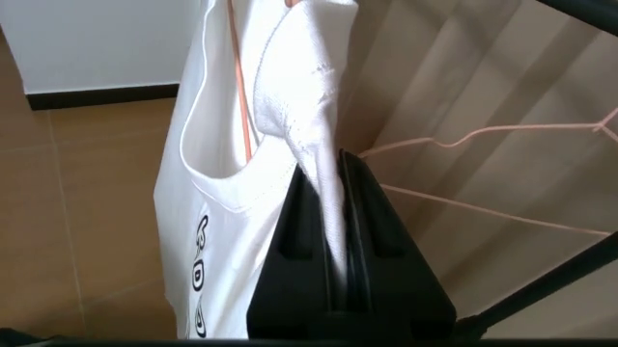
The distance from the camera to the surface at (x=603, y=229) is 48.0cm.
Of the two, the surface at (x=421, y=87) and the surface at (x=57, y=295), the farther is the surface at (x=57, y=295).
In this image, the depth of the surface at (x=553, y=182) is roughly 51.5cm.
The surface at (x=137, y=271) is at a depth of 112.7cm.
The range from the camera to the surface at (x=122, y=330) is 99.1cm.
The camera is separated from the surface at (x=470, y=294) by 73.4cm.
